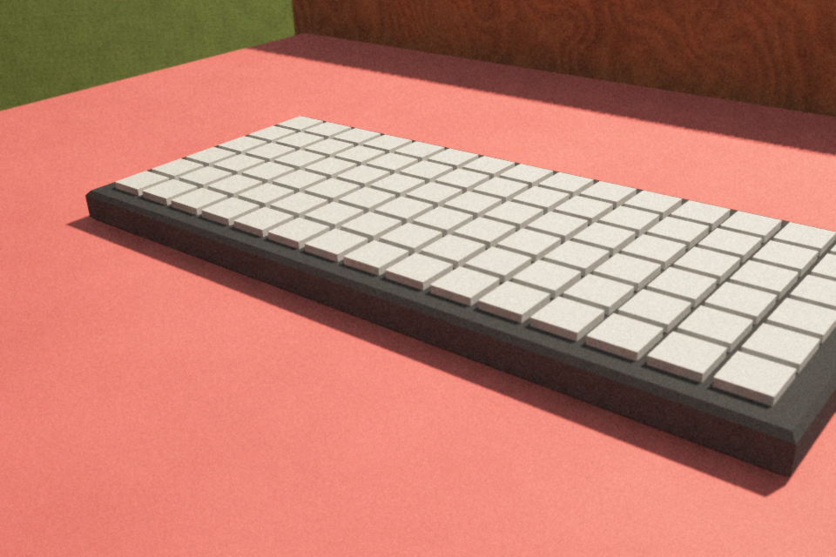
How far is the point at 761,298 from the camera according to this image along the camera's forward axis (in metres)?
0.28

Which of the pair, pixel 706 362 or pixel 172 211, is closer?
pixel 706 362

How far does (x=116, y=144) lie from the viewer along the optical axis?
19.70 inches

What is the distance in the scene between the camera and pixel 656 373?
0.26 m

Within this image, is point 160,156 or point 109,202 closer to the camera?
point 109,202

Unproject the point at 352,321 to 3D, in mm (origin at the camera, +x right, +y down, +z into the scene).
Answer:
(-22, 15, 316)

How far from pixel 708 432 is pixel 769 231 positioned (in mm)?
112

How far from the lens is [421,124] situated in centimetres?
51.0

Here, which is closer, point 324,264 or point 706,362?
point 706,362

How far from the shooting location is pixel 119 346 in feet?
1.01

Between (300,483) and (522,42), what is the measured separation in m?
0.43

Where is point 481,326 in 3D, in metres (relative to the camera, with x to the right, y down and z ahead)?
(0.019, 0.015, 0.283)

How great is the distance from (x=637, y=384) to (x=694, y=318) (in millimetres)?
35

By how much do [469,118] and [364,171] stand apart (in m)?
0.14

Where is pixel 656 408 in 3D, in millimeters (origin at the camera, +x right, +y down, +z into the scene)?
(64, 35, 251)

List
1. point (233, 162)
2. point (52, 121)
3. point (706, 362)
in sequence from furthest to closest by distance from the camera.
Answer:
point (52, 121) > point (233, 162) > point (706, 362)

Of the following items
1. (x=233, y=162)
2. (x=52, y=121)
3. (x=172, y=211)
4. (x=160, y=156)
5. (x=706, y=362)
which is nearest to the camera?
(x=706, y=362)

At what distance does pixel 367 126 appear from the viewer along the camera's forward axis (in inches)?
20.14

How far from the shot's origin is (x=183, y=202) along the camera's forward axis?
14.75 inches

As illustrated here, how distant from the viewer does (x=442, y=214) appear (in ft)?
1.16

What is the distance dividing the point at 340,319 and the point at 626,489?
0.12m

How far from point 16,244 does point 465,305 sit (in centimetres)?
20.5

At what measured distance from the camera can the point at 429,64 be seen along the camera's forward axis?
63.0 centimetres
